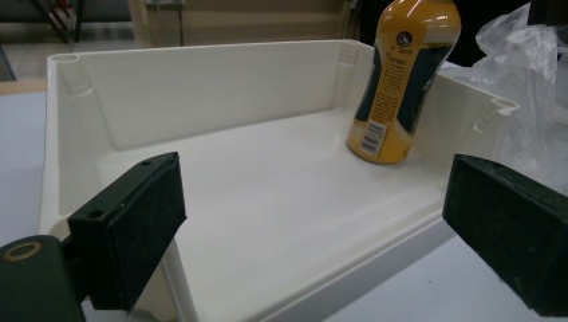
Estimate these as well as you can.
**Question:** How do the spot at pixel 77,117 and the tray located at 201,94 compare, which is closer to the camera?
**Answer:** The spot at pixel 77,117

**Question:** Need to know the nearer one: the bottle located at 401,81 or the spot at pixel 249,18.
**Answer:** The bottle located at 401,81

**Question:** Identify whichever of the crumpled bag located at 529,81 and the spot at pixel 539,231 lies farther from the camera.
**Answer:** The crumpled bag located at 529,81

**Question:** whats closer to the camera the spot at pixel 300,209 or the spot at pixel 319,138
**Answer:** The spot at pixel 300,209

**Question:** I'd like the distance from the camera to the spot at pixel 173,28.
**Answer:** Approximately 136.9 cm

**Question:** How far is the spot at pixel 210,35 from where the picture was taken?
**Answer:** Approximately 147.3 cm

